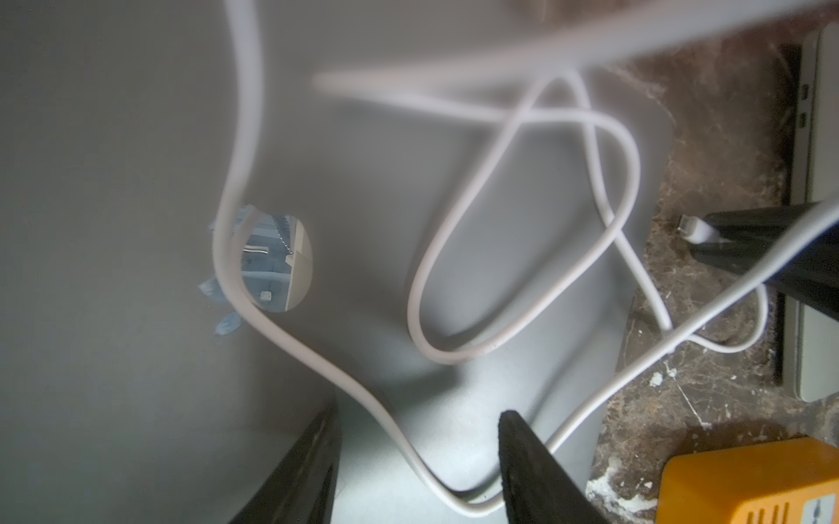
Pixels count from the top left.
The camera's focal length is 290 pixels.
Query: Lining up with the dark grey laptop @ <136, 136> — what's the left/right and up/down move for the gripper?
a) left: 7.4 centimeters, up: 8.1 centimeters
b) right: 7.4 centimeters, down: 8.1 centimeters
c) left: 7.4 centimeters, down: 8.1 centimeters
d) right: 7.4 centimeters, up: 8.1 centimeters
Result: a
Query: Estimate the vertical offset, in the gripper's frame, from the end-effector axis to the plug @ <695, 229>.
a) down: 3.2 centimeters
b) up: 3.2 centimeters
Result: b
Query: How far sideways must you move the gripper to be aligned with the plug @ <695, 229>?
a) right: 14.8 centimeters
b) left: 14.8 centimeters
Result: a
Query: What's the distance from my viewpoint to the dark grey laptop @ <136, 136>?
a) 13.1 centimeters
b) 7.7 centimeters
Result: b
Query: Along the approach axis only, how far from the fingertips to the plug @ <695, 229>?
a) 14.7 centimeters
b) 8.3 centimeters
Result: b
